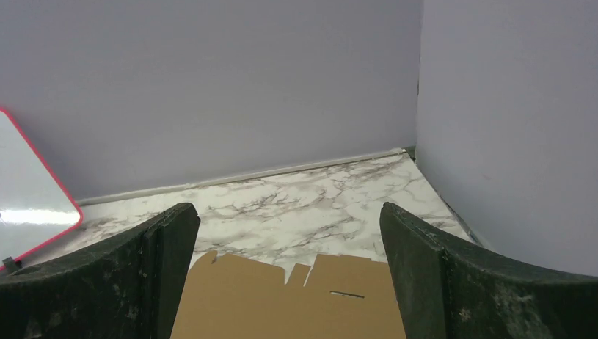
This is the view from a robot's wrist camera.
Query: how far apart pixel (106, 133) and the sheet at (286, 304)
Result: 21.5 inches
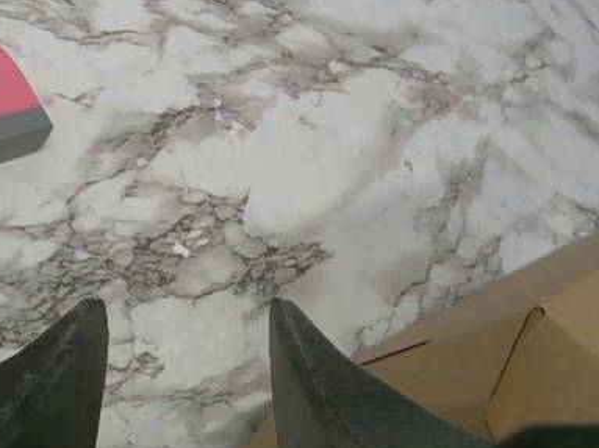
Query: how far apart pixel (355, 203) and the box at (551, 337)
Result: 8.8 inches
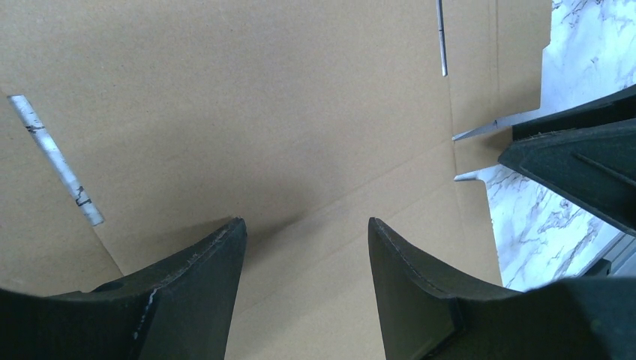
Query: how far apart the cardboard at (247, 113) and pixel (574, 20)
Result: 11.1 inches
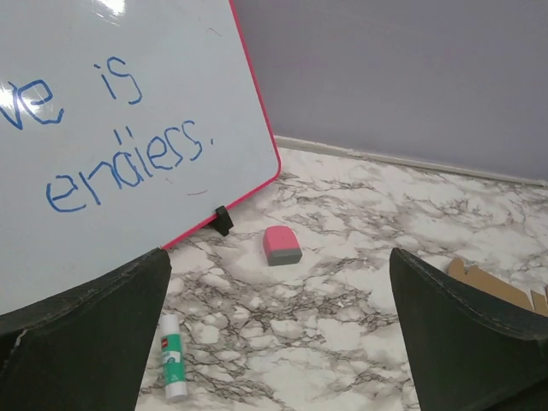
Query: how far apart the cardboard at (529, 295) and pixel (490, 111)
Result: 13.7 inches
